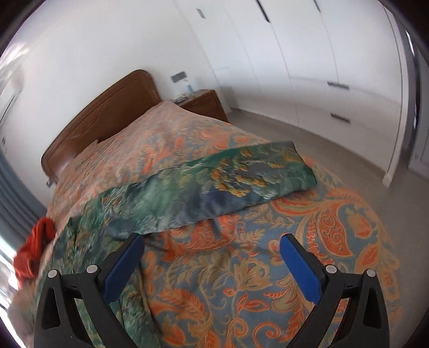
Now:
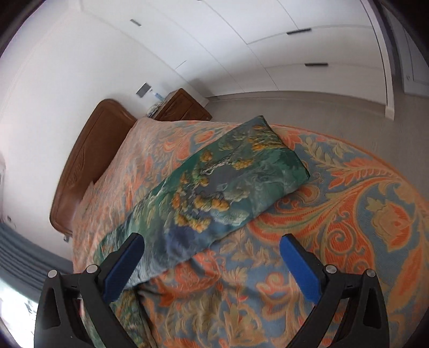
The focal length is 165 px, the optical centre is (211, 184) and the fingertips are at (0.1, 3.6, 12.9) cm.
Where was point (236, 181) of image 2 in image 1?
[272, 172]
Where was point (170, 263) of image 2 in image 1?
[200, 216]
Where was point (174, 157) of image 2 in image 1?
[211, 145]
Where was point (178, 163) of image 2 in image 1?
[215, 150]
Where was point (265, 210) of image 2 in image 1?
[287, 194]
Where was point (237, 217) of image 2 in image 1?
[269, 193]
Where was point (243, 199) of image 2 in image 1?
[276, 183]
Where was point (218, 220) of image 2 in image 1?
[256, 192]
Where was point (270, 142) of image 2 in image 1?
[297, 159]
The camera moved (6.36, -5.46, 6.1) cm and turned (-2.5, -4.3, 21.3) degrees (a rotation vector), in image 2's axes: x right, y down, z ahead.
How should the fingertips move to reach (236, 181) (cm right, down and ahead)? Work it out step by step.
In image 1: (272, 172)
Lens distortion: too large to triangulate
Depth by eye ≈ 15.6 cm
Right of the camera = (x - centre x) · depth / focal length = (236 - 211) · 15.6 / 165 = 2.4 cm
Down from the camera = (y - centre y) · depth / focal length = (181 - 184) · 15.6 / 165 = -0.3 cm
From the fingertips = (right, down, depth) - fingertips = (2.4, -0.3, 15.6) - (0.1, 3.6, 12.9) = (2.3, -3.9, 2.7) cm
Is that point where the fingertips would close? no
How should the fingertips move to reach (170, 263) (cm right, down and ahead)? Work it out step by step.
In image 1: (200, 216)
Lens distortion: too large to triangulate
Depth by eye ≈ 18.3 cm
Right of the camera ≈ -5.1 cm
Down from the camera ≈ 9.8 cm
From the fingertips = (right, down, depth) - fingertips = (-5.1, 9.8, 18.3) - (0.1, 3.6, 12.9) = (-5.2, 6.2, 5.4) cm
Is that point where the fingertips would close? no
